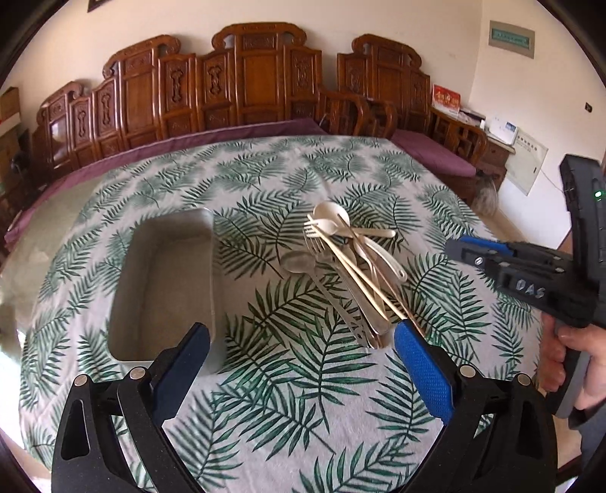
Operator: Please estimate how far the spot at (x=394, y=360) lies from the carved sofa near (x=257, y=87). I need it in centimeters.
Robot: 134.0 cm
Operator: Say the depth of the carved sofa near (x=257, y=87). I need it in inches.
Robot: 39.5 in
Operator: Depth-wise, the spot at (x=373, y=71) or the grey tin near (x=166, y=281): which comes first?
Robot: the grey tin near (x=166, y=281)
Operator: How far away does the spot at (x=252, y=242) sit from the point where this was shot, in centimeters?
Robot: 33.1 cm
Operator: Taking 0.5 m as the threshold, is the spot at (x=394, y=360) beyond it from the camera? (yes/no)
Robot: no
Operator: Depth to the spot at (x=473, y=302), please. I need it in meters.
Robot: 0.273 m
